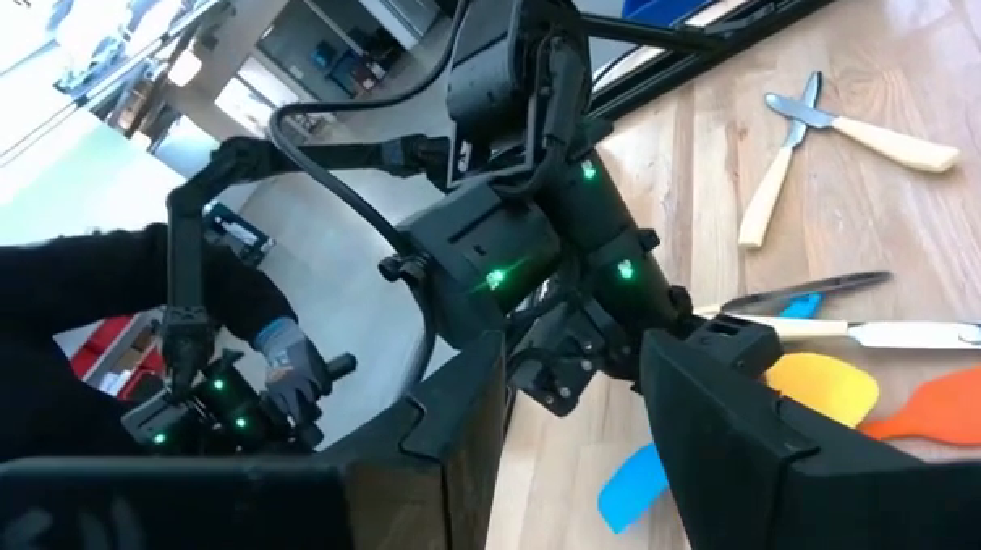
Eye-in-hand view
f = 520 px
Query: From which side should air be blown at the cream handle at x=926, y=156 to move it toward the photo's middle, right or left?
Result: right
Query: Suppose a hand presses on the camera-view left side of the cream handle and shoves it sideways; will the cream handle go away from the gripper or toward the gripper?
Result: away from the gripper
